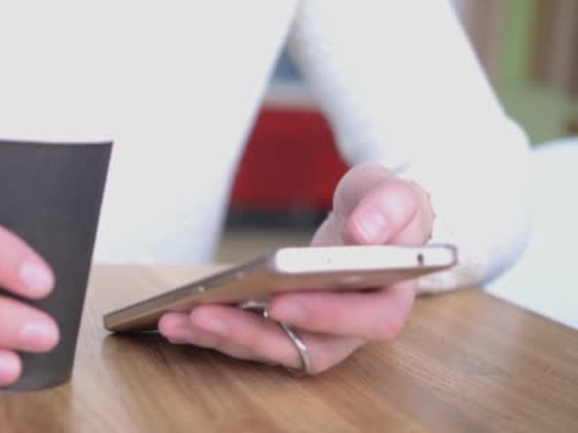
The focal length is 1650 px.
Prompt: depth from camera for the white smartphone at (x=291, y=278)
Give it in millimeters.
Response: ~518 mm

